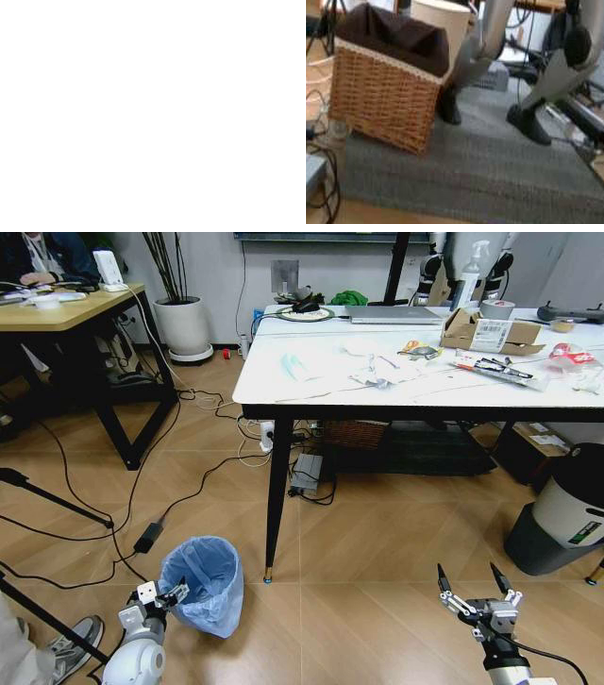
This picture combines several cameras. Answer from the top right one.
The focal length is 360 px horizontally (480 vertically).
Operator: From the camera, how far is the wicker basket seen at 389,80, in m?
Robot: around 0.974 meters
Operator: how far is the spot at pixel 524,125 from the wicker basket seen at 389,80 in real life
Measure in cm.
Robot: around 57.4 centimeters
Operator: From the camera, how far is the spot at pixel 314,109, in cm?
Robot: around 141.2 centimeters
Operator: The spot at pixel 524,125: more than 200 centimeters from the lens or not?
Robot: no
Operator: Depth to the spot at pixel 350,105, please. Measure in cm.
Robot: around 99.5 centimeters
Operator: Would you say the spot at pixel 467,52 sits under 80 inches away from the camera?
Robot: yes
